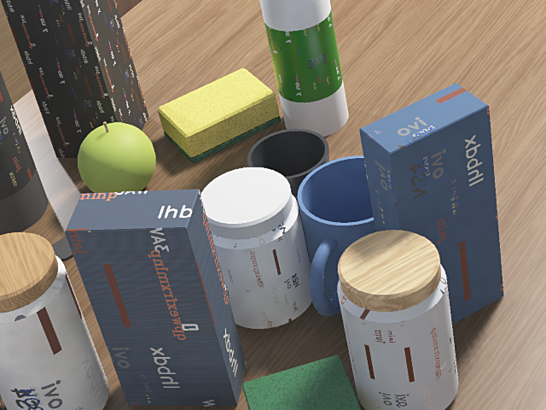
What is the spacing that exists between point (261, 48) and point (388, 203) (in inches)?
18.50

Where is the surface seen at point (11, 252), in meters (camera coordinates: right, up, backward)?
(-0.179, -0.032, -0.835)

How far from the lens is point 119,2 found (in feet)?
7.775

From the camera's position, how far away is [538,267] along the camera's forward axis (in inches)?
37.00

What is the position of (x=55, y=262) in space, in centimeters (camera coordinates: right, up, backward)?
(-14.7, -3.9, -82.9)

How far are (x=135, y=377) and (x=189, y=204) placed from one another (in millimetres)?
157

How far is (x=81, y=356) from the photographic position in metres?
0.860

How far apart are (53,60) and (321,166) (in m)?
0.299

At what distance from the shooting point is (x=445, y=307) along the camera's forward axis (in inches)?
31.37

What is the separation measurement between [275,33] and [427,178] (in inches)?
11.59

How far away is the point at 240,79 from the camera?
3.810 feet

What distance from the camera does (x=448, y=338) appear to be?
0.812m

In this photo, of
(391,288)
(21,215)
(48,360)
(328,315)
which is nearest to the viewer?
(391,288)

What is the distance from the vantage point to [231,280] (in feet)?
2.976

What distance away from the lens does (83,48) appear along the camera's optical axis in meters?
1.077

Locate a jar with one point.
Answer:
(397, 322)

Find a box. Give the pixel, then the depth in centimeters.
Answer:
(441, 189), 83.1 centimeters

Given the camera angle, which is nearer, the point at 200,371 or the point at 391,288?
the point at 391,288
